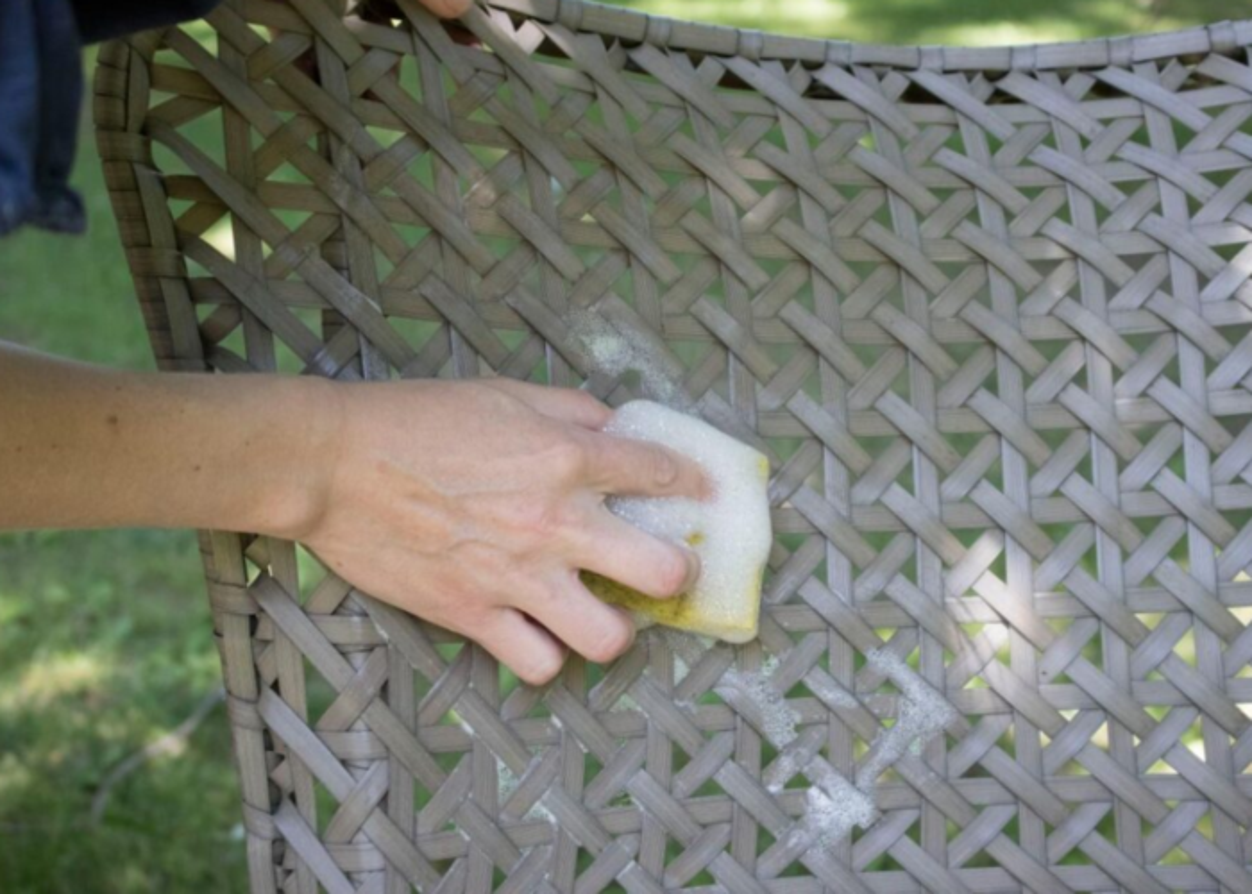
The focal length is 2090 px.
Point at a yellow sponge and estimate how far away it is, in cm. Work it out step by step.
Position in the image: (700, 526)
Endpoints: (682, 413), (719, 639)
Size in pixels = √((719 − 682)² + (639 − 413)²) = 229 px
Actual size ≈ 8.0 cm
Depth = focal length × actual size ÷ size in pixels = 2090 × 8.0 ÷ 229 = 73.0 cm
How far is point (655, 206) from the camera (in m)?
0.77
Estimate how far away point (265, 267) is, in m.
0.73
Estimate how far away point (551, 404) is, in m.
0.72
